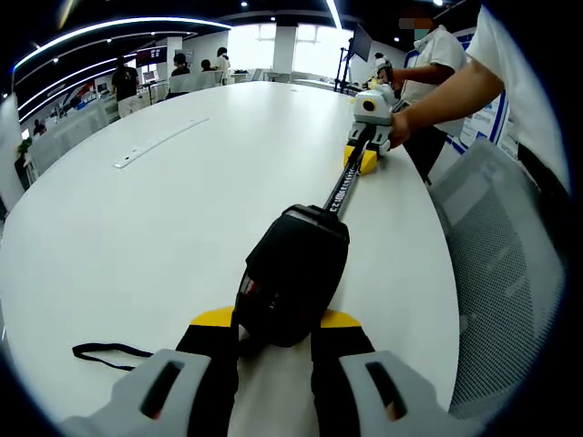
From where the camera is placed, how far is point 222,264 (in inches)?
6.41

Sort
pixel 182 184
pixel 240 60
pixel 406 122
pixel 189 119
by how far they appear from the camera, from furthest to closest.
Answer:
pixel 240 60 > pixel 189 119 > pixel 406 122 > pixel 182 184

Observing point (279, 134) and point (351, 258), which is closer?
point (351, 258)

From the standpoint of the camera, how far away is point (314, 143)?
37.9 cm

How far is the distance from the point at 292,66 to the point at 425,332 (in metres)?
5.61

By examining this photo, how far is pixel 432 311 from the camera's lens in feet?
0.46

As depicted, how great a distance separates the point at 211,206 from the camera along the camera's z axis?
0.697ft

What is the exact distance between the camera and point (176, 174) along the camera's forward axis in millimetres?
253

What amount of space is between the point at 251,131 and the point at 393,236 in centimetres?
35.6

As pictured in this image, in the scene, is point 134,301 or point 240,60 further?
point 240,60

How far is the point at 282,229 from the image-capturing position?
84 millimetres

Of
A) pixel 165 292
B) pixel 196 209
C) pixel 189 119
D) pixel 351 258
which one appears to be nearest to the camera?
pixel 165 292

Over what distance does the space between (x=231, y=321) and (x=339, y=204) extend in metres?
0.18

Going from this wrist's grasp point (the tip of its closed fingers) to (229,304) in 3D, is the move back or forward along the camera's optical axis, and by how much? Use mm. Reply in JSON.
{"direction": "forward", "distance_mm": 23}

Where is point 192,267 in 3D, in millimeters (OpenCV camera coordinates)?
(-83, 40, 156)

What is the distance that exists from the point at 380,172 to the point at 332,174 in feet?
0.38

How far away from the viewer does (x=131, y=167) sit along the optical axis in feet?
0.86

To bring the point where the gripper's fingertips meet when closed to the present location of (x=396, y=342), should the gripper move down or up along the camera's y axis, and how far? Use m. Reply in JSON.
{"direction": "down", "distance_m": 0.047}

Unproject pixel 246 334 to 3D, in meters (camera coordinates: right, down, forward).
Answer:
(-0.028, 0.083, 0.123)

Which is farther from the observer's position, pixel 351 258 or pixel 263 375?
pixel 351 258

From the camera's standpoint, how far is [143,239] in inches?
6.54

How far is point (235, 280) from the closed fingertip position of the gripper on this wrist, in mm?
60

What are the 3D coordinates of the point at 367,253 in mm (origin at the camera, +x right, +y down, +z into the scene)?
(89, 33, 190)

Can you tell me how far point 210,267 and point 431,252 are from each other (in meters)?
0.27

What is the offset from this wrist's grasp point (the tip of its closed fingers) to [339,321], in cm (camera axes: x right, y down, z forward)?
(2.6, -0.5, -2.5)

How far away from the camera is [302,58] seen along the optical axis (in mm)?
3663

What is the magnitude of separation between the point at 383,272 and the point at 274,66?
570.1 cm
